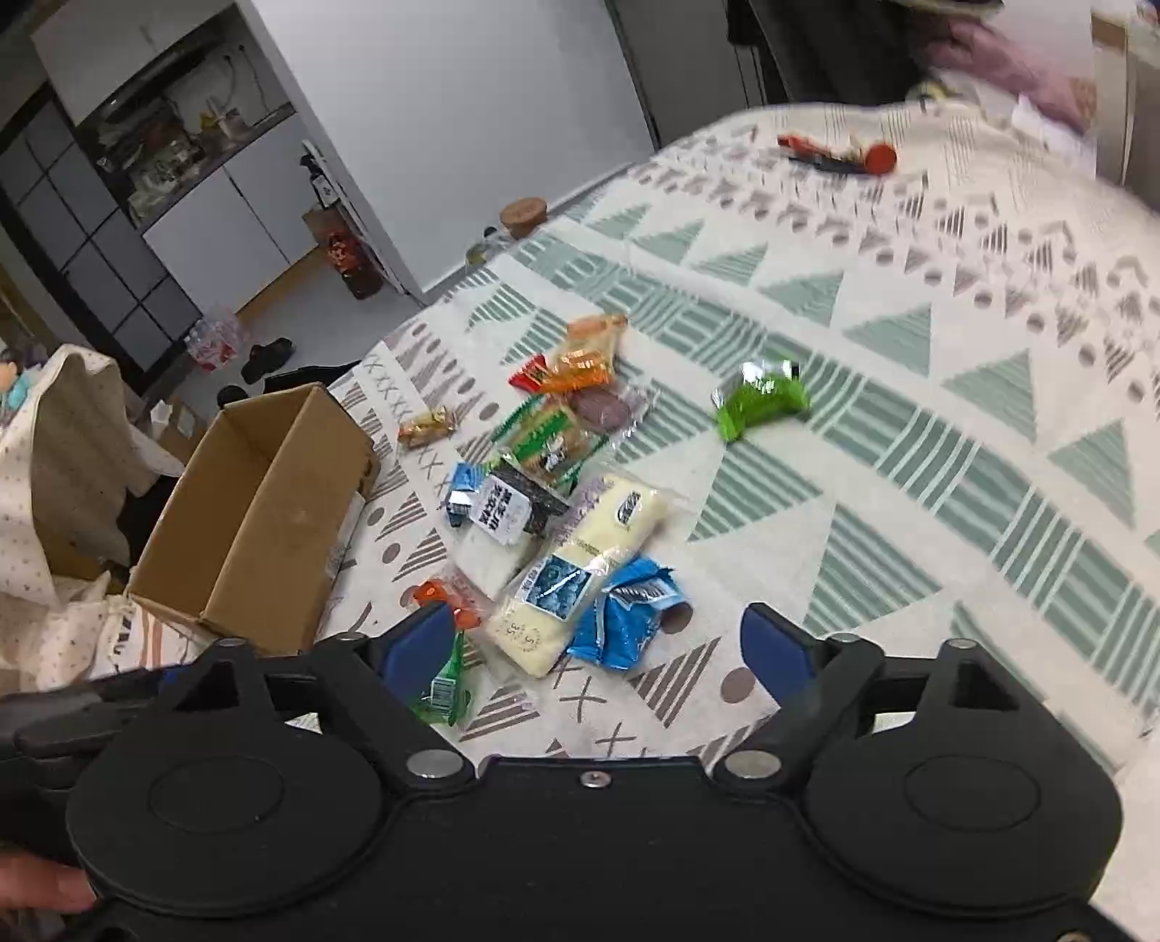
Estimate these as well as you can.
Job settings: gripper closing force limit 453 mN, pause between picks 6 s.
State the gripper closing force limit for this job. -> 453 mN
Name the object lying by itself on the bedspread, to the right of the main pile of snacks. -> It is a shiny green and silver snack packet.
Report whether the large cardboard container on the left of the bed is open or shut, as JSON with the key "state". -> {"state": "open"}
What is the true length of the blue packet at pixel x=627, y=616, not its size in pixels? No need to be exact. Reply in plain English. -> Roughly 6 cm.
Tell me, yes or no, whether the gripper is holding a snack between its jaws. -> No, the jaws are empty.
